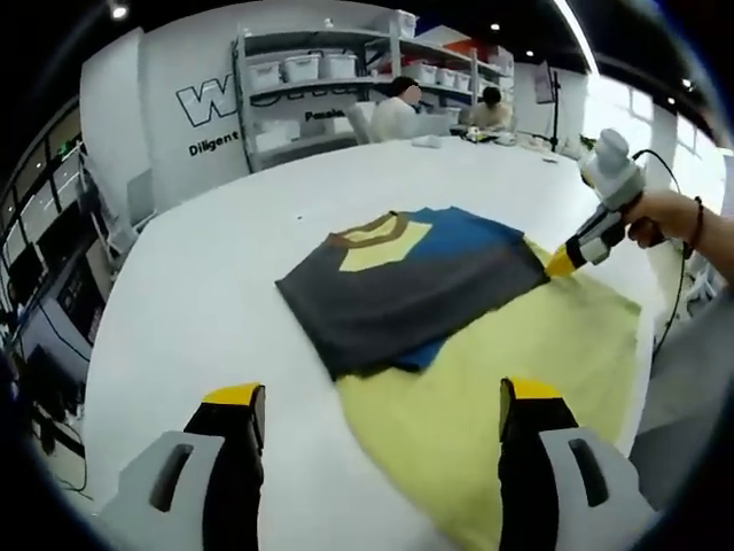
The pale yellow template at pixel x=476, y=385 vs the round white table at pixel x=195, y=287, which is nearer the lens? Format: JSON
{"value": "pale yellow template"}
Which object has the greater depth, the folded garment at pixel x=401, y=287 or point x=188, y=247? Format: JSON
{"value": "point x=188, y=247"}
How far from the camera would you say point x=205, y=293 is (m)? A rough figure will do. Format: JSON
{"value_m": 0.28}
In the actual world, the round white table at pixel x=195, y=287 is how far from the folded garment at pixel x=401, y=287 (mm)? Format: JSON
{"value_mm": 301}
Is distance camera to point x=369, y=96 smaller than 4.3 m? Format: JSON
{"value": true}
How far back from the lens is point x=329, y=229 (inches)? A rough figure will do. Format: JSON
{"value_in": 15}
